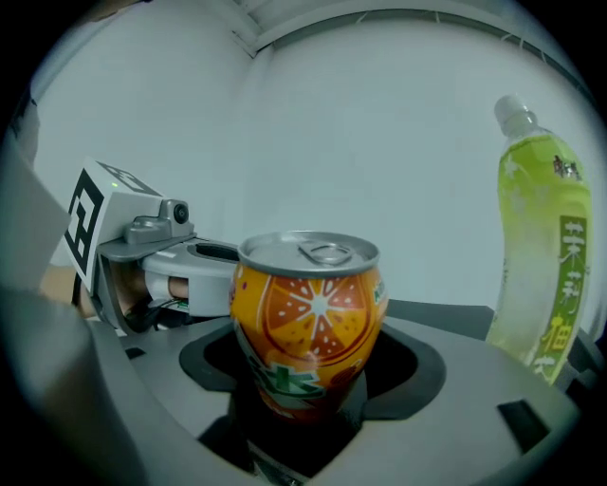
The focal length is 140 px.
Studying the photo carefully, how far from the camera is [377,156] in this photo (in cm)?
36.4

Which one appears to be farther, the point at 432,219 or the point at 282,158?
the point at 282,158

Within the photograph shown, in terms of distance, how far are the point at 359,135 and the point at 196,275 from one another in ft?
1.77

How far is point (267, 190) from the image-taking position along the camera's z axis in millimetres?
534

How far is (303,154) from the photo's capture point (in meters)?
0.47

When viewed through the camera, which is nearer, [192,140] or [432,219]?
[432,219]

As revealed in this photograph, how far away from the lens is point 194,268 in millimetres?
71

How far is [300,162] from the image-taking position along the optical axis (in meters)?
0.47

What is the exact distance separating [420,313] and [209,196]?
859mm

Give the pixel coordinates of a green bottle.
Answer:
(541, 255)

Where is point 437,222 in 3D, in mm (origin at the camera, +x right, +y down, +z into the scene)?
(346, -54, 296)

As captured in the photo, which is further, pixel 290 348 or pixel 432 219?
pixel 432 219

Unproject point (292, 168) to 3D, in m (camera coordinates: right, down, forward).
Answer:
(-0.048, -0.274, 0.489)

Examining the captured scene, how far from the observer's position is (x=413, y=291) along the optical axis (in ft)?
1.05

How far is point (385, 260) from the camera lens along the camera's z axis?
0.36 m

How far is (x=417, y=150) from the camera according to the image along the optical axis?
1.020 feet

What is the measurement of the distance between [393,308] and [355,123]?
1.830 feet

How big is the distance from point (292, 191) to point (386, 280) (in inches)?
16.21
